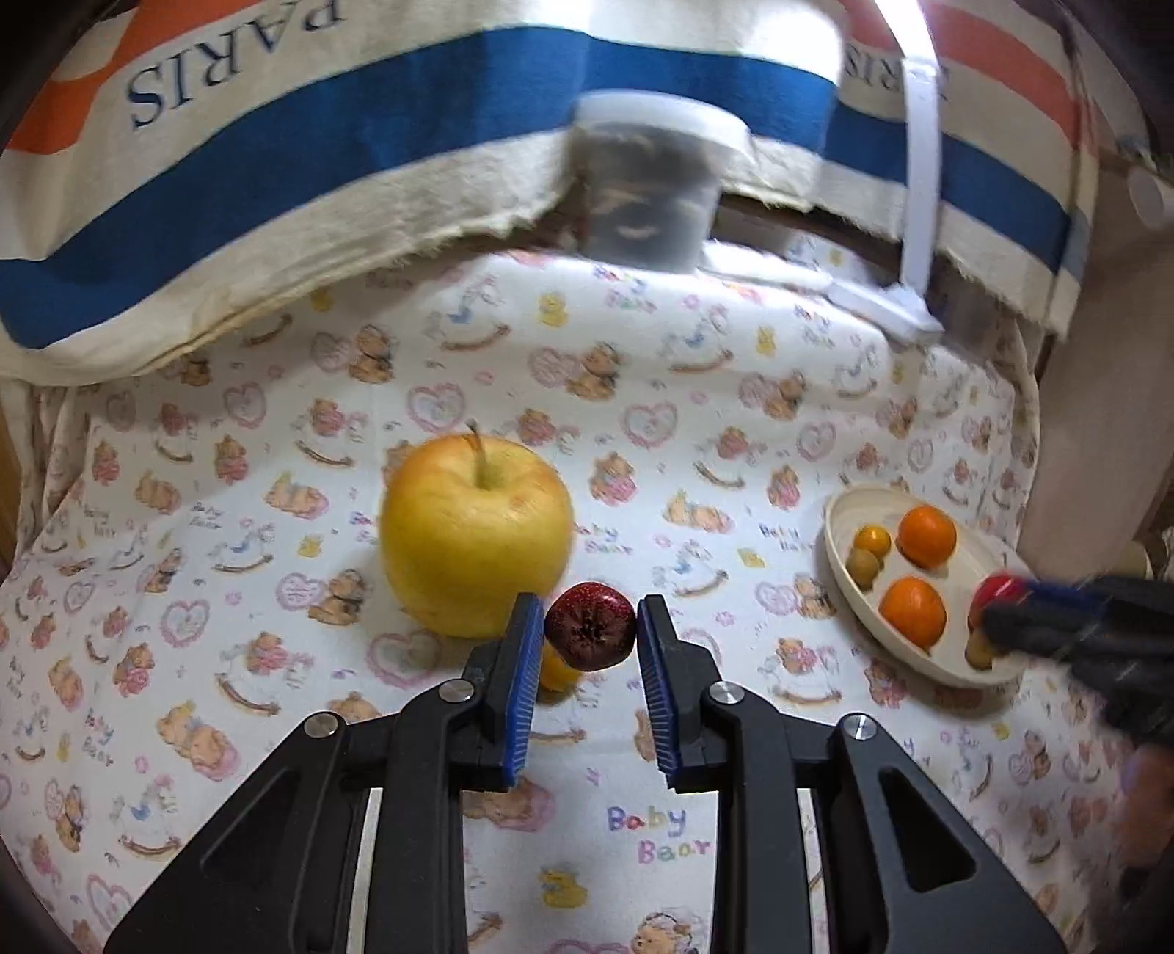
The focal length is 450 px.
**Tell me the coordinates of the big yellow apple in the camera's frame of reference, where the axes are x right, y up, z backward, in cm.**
(-3.9, -1.6, -16.1)

